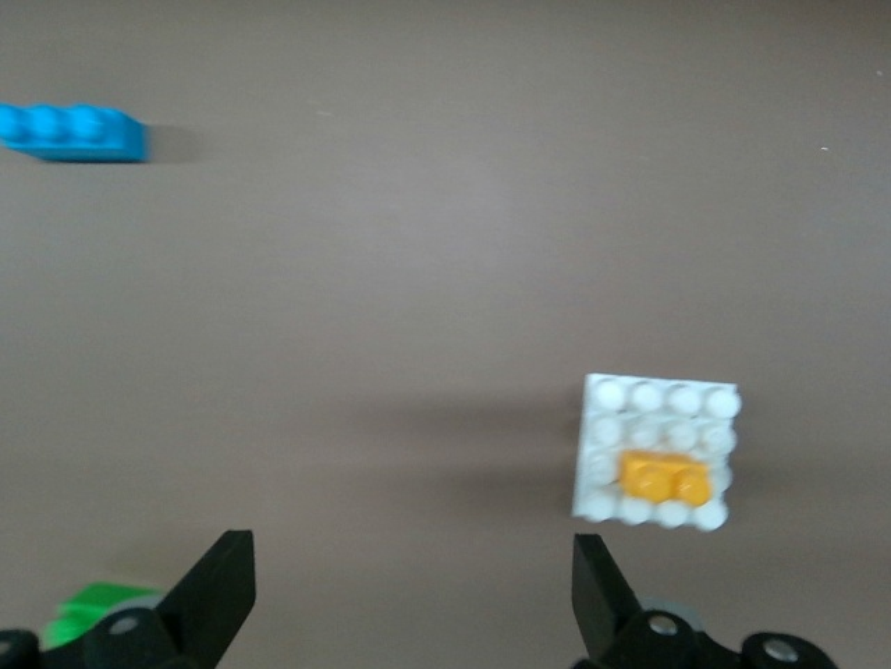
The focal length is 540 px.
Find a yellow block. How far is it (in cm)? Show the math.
Position in the image: (657, 477)
Opposite edges: (620, 474), (707, 481)
Span in pixels = sqrt((707 - 620)^2 + (481 - 474)^2) = 87 px
True span ≈ 6.6 cm
Distance = focal length * true span / span in pixels = 540 * 6.6 / 87 = 41.0 cm
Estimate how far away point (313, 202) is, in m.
0.468
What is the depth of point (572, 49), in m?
0.451
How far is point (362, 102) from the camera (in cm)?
46.0
